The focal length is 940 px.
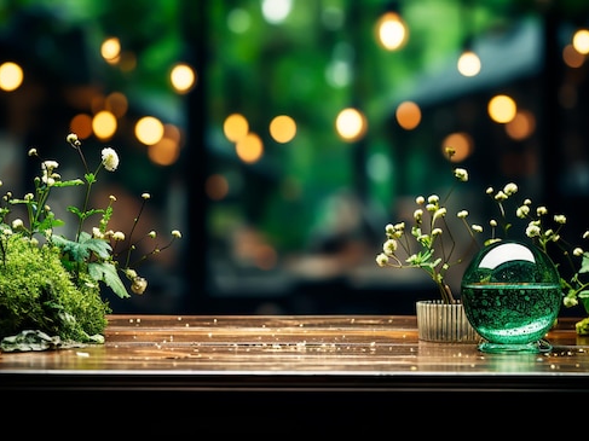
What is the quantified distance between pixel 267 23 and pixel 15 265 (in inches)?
105

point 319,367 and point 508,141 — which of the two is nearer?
point 319,367

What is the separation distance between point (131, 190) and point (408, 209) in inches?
54.5

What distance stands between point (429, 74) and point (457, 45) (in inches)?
7.8

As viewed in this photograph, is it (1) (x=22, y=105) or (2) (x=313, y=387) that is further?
(1) (x=22, y=105)

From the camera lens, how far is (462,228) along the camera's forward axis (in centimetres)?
458

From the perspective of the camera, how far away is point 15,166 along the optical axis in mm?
4648

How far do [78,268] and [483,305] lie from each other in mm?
1027

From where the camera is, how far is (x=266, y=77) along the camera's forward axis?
4643 mm

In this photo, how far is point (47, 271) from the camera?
7.50ft

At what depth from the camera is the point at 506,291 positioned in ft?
6.92

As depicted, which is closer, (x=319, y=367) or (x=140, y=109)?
(x=319, y=367)

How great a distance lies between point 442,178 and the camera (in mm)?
4666

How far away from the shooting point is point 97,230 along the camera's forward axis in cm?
248

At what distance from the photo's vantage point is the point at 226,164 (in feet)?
15.3

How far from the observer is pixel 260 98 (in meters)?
4.64

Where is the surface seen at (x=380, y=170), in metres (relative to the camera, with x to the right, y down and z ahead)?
(0.43, -0.25, 4.68)

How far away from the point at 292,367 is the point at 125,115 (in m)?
3.05

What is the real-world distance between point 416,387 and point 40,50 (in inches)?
136

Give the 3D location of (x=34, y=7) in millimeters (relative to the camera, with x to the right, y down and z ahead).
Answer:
(-1297, -1062, 4662)

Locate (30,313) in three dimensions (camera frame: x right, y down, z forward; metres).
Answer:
(-0.62, 0.22, 2.21)
